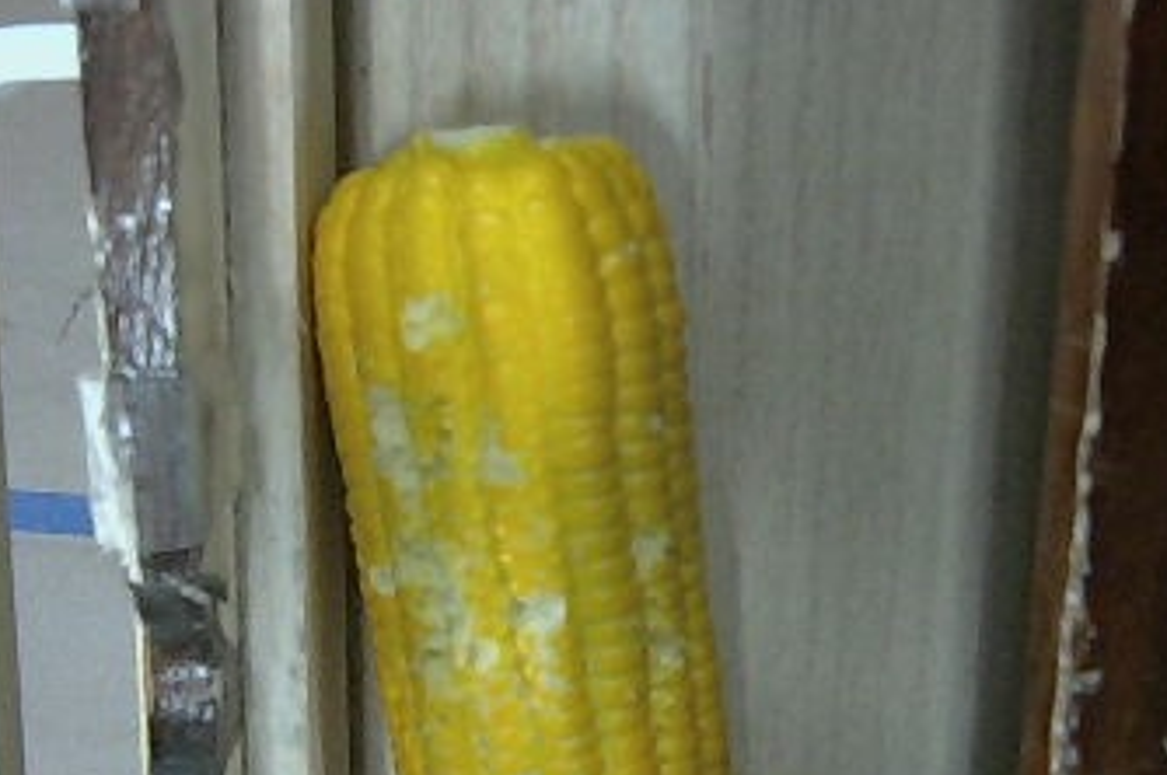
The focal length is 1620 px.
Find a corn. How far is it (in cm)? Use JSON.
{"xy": [494, 288], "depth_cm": 20.0}
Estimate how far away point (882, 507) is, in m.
0.260
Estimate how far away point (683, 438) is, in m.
0.216
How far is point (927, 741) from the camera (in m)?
0.268
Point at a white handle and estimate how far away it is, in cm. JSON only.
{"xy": [29, 54], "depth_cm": 21.1}
